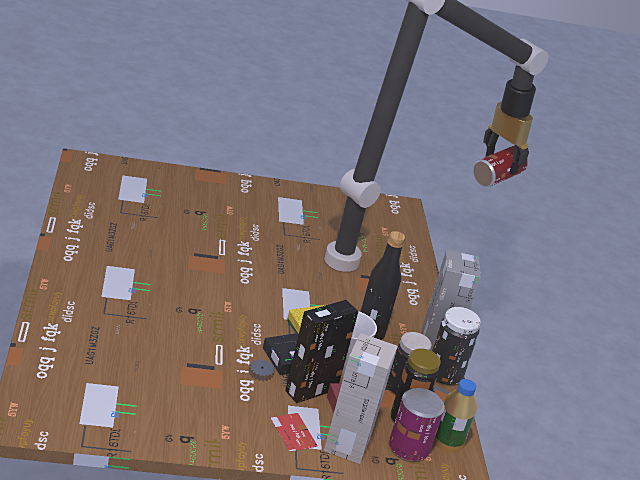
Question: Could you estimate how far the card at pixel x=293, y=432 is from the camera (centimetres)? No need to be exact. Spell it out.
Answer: one hundred ninety-nine centimetres

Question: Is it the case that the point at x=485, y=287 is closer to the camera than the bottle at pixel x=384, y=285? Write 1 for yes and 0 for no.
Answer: 0

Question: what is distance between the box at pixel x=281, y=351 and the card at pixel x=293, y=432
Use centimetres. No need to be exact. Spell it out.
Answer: nineteen centimetres

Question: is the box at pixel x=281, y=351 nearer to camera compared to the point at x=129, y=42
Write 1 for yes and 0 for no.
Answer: 1

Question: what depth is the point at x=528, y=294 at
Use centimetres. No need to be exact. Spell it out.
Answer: four hundred fourteen centimetres

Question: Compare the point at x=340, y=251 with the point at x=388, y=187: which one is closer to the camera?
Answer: the point at x=340, y=251

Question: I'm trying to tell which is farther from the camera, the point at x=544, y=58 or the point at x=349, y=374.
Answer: the point at x=544, y=58

